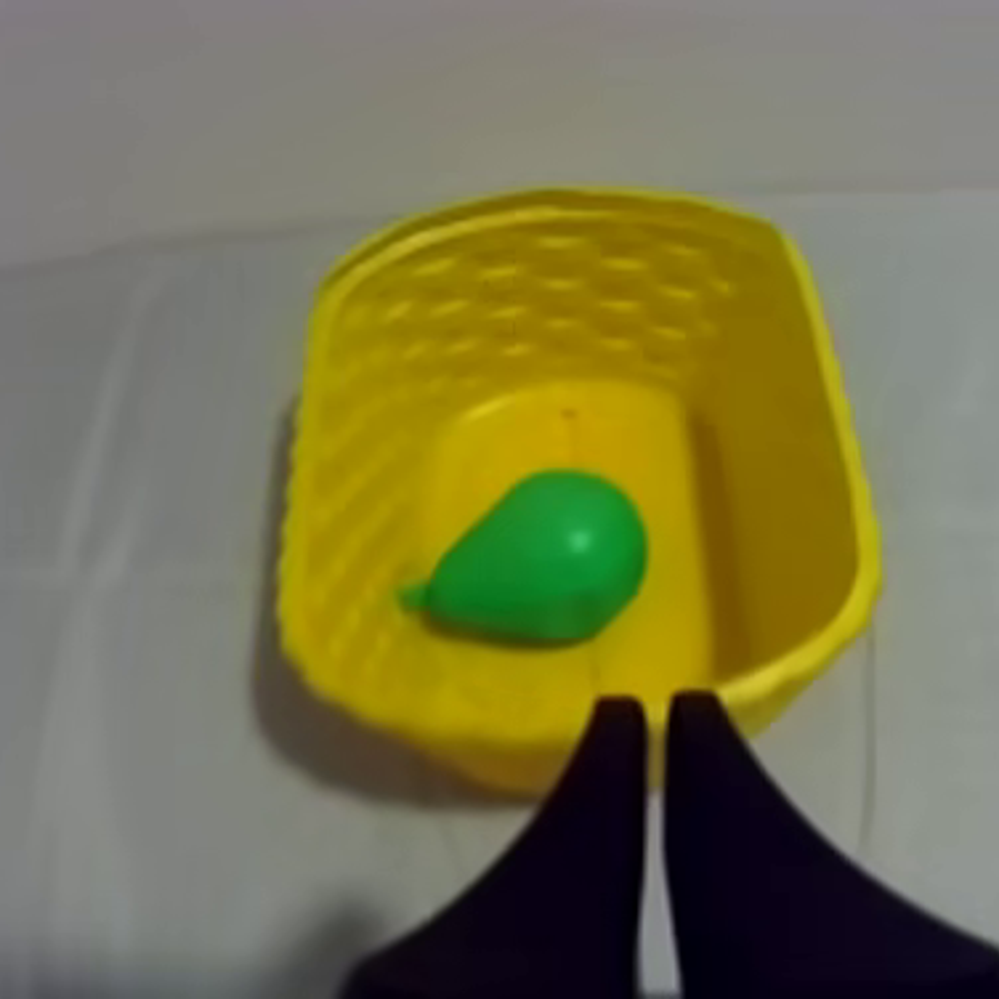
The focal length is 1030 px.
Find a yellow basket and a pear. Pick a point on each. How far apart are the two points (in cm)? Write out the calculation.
Yellow basket: pixel (559, 328), depth ≈ 47.1 cm
Pear: pixel (535, 580), depth ≈ 39.5 cm
Offset across the image ≈ 11.1 cm
Depth offset = 47.1 − 39.5 = 7.6 cm
Total distance = √(offset across the image² + depth offset²) = √(11.1² + 7.6²) = 13.5 cm
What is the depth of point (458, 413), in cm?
48.4
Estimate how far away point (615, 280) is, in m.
0.451
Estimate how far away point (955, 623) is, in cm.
43.9
